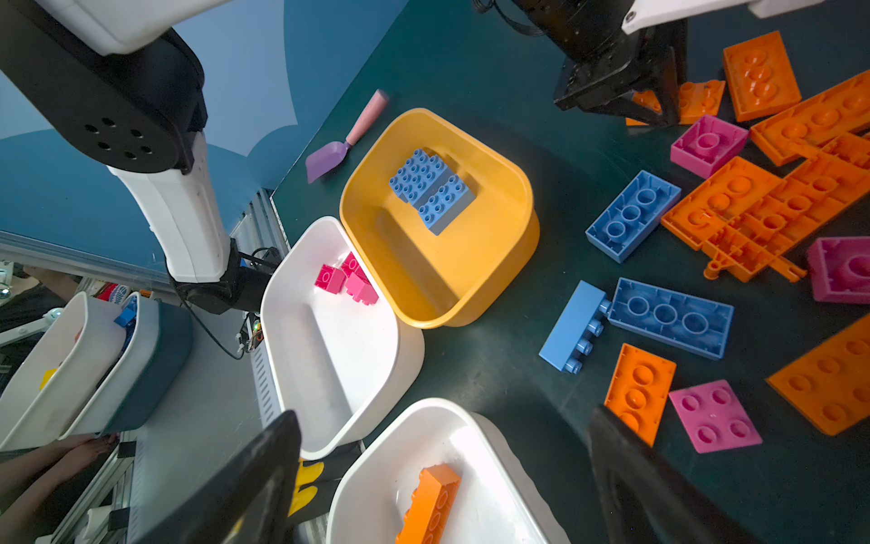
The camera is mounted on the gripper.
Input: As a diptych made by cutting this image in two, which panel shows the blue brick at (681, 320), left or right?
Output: right
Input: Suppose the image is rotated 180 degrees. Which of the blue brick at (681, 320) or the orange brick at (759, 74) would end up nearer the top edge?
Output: the blue brick
